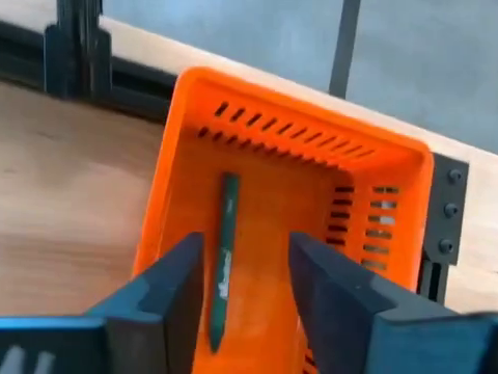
fingers to the green pencil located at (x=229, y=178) how far
Reply in plain English. About 0.066 m straight-line.
Determine whether the gripper is lined up with the orange bin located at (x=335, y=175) to a tolerance of 0.02 m. No
Project the fingertip-to-orange bin vector onto the approach axis: how long is it? Reply in plain English. About 0.081 m along the axis.
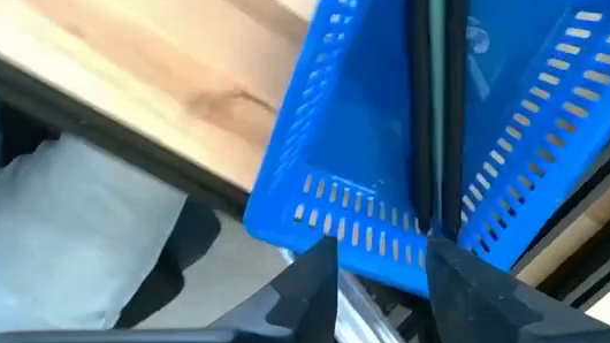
fingers to the blue bin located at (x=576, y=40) how far
Reply in plain English. About 0.131 m straight-line.
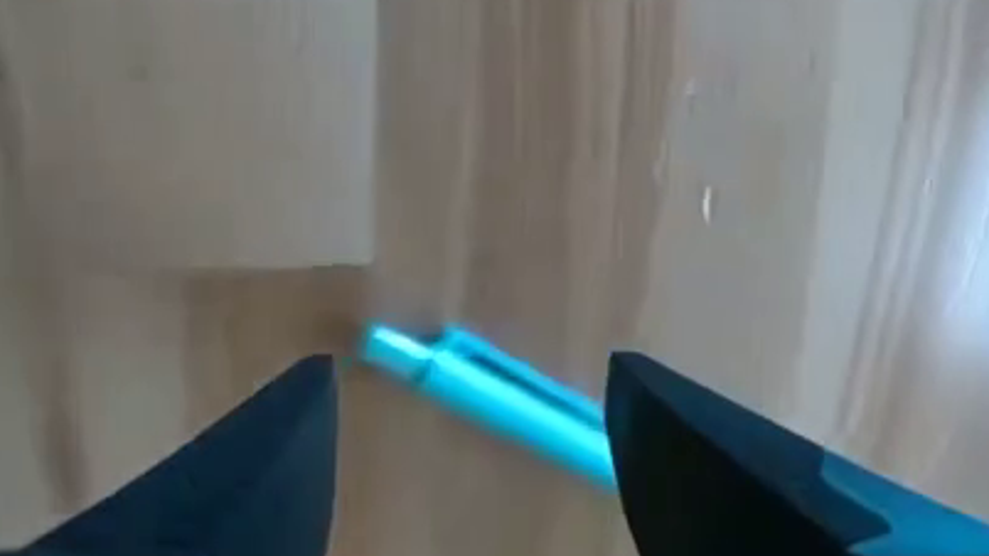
fingers to the light blue pen how far
Reply in plain English. About 0.034 m straight-line.
